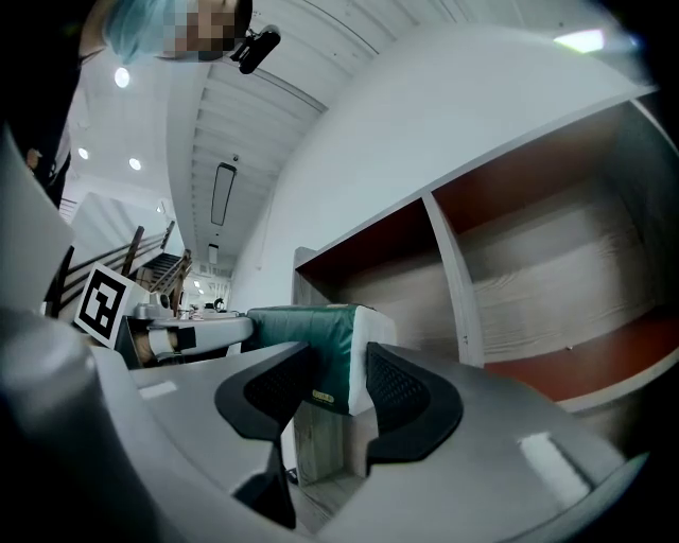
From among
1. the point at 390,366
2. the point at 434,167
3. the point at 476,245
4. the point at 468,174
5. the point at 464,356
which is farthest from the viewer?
the point at 434,167

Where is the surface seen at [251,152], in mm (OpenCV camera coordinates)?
(-1027, -1338, 1483)

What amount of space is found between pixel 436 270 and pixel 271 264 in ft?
3.298

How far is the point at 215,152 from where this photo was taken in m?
1.360

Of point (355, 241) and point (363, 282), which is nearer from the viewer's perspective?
point (355, 241)

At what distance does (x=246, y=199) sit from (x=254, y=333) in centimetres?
261.8

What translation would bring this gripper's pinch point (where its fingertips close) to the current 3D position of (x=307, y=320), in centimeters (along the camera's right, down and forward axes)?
(-1.7, -1.5, 0.2)

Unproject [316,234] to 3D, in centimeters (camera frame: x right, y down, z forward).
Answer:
(-9.4, -12.8, 61.9)

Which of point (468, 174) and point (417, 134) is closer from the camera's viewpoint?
point (468, 174)

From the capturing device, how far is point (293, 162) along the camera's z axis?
1333 millimetres

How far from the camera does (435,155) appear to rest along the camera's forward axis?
0.288 m

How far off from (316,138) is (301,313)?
134.8 centimetres

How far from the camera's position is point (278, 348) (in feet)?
0.273

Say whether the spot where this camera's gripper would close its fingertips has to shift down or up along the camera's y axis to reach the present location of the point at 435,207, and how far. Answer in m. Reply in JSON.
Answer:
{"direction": "up", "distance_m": 0.115}

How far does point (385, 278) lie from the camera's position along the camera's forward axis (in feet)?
1.092

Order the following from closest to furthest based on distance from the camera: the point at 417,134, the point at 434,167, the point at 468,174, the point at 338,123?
the point at 468,174, the point at 434,167, the point at 417,134, the point at 338,123

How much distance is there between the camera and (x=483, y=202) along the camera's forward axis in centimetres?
15.5

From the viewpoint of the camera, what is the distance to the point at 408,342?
26.1cm

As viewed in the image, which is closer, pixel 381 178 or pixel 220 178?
pixel 381 178

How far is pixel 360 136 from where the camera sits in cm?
54.8

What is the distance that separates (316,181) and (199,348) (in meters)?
0.825

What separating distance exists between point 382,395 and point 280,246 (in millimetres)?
984

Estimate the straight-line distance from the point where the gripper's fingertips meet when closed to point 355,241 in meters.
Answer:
0.177

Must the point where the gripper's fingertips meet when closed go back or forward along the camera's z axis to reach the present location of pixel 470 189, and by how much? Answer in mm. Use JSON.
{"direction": "forward", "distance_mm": 33}

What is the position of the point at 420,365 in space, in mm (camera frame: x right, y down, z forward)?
(38, 47, 65)

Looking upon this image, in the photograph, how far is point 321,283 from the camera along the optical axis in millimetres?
409

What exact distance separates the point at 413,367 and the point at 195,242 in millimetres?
4436
